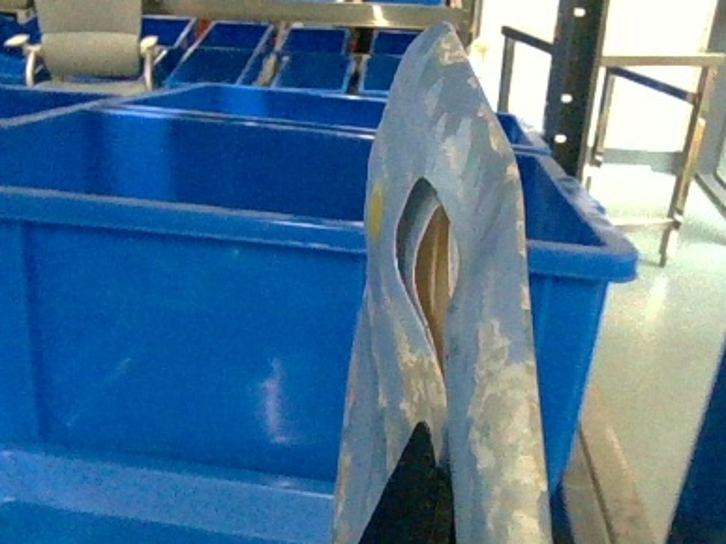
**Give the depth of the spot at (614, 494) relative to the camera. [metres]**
Its depth is about 0.471 metres.

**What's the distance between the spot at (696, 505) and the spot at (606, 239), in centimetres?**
15.3 centimetres or so.

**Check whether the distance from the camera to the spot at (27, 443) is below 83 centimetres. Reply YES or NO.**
YES

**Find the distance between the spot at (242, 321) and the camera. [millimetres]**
Around 416 millimetres.

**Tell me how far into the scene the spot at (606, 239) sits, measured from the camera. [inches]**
Maybe 16.0 inches.

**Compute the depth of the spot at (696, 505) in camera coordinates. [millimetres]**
305 millimetres from the camera.

